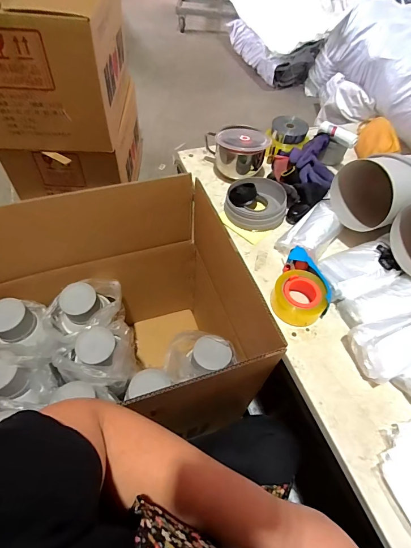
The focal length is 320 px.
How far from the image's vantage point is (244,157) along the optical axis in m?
0.873

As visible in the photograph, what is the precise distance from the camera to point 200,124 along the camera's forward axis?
238.4 centimetres

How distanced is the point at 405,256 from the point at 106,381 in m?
0.767

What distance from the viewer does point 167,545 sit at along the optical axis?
231 mm

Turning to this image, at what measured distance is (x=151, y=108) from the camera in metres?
2.085

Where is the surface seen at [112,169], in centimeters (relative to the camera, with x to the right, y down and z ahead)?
(-38.9, -43.6, 134.7)

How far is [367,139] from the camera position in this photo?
995 mm

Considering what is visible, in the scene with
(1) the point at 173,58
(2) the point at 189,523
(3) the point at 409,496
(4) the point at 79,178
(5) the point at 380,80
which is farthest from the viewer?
(1) the point at 173,58

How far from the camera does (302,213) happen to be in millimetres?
820

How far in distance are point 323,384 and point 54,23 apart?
113.1 cm

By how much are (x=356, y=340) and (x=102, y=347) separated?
0.580m

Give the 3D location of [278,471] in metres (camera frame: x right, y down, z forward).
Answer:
(0.118, 0.321, 0.524)

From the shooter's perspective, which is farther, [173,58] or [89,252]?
[173,58]

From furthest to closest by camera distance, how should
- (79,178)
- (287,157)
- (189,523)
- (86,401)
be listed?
(79,178)
(287,157)
(86,401)
(189,523)

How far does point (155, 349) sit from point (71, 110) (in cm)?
89.7

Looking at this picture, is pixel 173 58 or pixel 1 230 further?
pixel 173 58

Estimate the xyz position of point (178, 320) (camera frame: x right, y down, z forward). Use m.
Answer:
(-0.109, 0.185, 1.279)

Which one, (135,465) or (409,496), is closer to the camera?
(135,465)

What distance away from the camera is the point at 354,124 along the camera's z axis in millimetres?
1144

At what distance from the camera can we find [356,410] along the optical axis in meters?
0.569

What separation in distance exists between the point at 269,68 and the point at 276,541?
2.783 metres

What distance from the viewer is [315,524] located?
302mm

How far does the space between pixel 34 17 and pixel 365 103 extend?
105.3 centimetres
